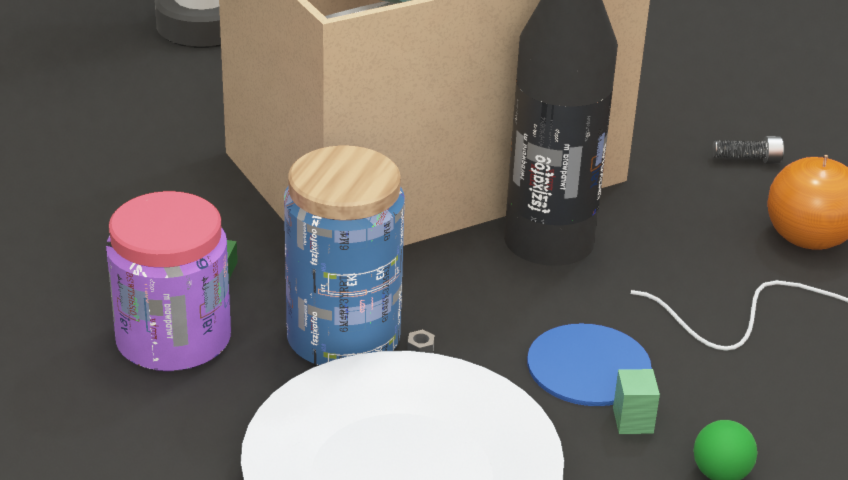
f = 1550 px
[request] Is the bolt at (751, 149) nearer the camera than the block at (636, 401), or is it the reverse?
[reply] The block
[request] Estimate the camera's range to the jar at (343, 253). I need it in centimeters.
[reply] Roughly 108.5 cm
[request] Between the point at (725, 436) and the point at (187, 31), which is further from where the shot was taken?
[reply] The point at (187, 31)
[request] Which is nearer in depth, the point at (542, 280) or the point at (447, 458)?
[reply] The point at (447, 458)
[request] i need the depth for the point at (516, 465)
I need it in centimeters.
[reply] Roughly 105.9 cm
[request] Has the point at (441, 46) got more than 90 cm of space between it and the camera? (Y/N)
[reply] Y
